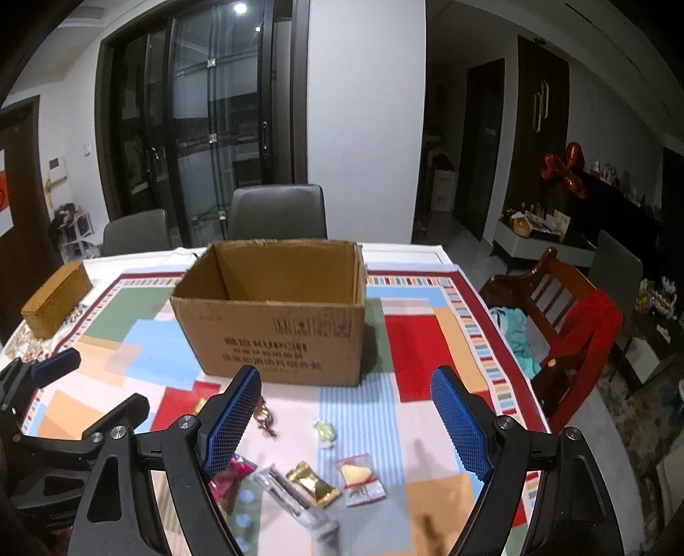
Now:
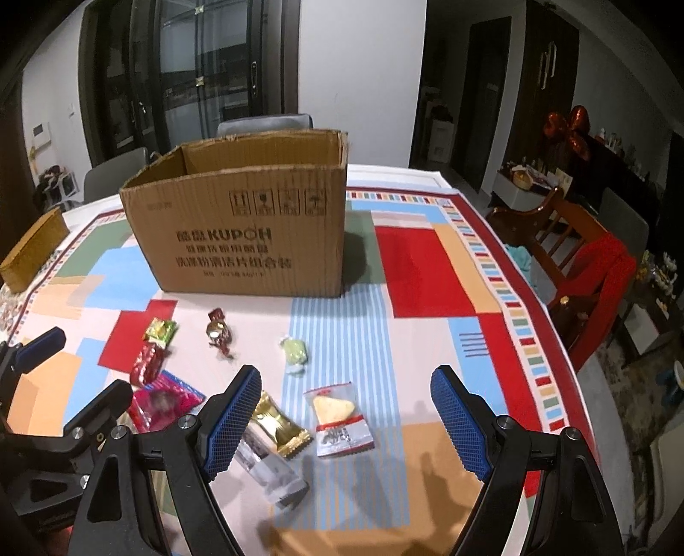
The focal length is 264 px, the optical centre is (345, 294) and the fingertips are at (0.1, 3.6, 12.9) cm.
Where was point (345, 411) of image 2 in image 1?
[365, 475]
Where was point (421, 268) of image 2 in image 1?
[423, 355]
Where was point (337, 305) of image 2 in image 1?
[356, 393]
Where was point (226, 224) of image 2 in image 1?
[269, 338]
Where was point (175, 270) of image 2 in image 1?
[220, 362]
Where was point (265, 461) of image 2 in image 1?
[308, 510]
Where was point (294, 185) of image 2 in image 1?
[326, 318]
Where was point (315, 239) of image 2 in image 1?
[341, 352]
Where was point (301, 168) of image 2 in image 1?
[332, 307]
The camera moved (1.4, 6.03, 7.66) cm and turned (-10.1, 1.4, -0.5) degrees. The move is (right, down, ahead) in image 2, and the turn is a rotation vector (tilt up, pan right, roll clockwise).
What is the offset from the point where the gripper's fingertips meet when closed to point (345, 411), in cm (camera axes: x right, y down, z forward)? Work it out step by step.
In image 1: (365, 475)
Lens distortion: too large to triangulate
Depth ≈ 19.4 cm
Right of the camera ≈ 0.0 cm
Down from the camera ≈ 9.2 cm
From the fingertips = (right, down, depth) - fingertips = (0.0, 9.2, 19.4) - (0.1, 3.6, 12.9) = (-0.1, 5.6, 6.5) cm
Between the fingers? no
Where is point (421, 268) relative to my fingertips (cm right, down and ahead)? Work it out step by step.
In image 1: (423, 355)
Lens distortion: too large to triangulate
Depth ≈ 33.3 cm
Right of the camera ≈ 9.8 cm
Down from the camera ≈ -3.4 cm
From the fingertips = (right, down, depth) - fingertips = (9.8, -3.4, 33.3) - (0.1, 3.6, 12.9) = (9.7, -7.0, 20.4) cm
Between the fingers? no
